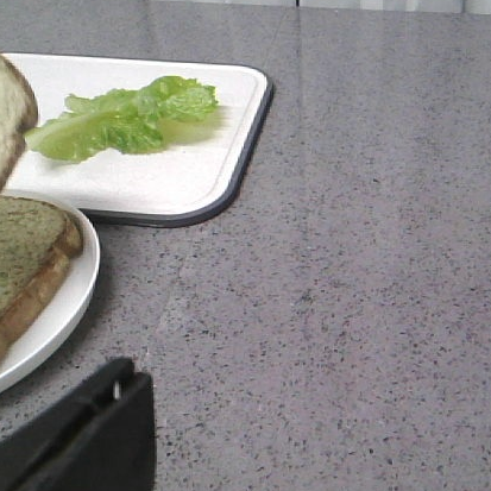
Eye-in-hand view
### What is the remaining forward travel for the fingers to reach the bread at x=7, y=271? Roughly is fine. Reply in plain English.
215 millimeters from the fingertips.

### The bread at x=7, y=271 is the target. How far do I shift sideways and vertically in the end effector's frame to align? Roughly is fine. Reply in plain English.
The in-plane displacement from the gripper axis to the bread at x=7, y=271 amounts to 184 millimeters left and 70 millimeters down.

